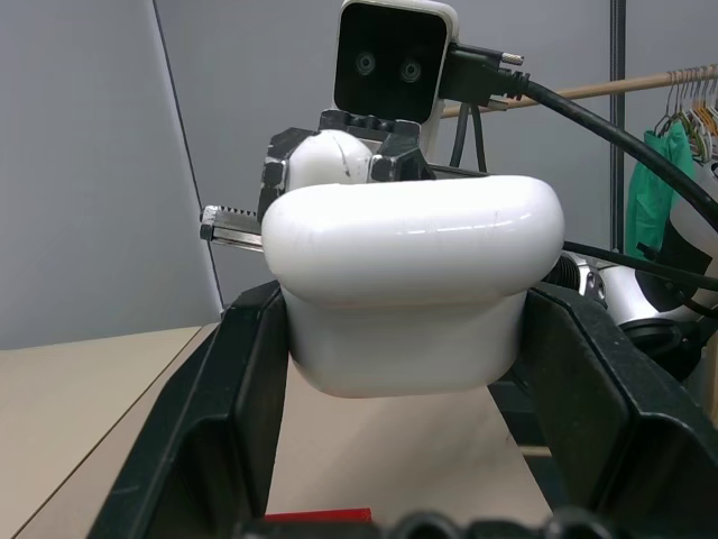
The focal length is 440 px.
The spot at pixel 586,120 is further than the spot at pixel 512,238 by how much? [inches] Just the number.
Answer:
4.1
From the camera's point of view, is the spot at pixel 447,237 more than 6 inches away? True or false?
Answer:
false
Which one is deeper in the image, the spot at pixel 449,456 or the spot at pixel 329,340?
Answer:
spot at pixel 449,456
